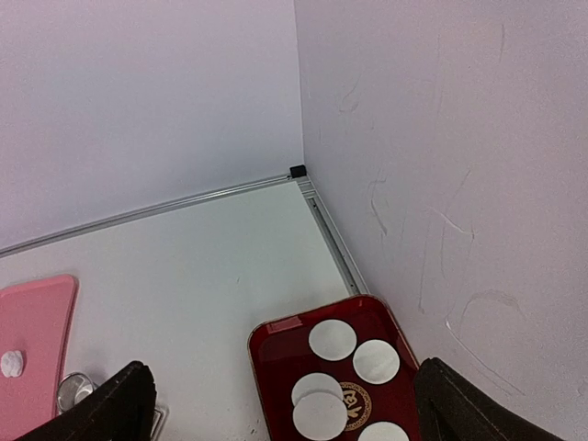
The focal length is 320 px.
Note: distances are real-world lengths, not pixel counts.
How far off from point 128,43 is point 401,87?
0.416 m

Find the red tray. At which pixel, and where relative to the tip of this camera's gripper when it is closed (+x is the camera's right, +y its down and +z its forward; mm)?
(274, 354), offset (-17, 100, 247)

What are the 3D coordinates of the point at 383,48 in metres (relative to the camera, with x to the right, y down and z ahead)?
(0.084, -0.150, 0.239)

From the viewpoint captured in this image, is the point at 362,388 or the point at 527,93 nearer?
the point at 527,93

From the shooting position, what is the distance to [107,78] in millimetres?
425

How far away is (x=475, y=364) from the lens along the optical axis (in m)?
0.201

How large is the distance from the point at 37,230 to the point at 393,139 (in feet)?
2.353

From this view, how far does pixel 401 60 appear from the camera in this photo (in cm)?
22.0

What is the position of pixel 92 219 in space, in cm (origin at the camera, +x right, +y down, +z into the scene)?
(-41.0, -0.5, 58.2)

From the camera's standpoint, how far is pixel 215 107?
1.688 ft

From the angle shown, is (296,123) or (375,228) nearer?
(375,228)

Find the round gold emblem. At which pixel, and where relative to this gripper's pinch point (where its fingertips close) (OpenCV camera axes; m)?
(354, 401), offset (0.068, 0.137, 0.195)

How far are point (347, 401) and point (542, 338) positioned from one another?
8.43 inches

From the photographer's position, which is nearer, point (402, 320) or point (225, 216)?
point (402, 320)

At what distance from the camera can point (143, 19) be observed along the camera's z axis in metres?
0.384

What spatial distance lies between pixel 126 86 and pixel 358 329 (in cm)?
50.1

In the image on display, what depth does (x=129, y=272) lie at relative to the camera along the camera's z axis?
45.6 cm

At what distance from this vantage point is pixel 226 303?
40.3 cm

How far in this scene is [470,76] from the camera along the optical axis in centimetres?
15.5
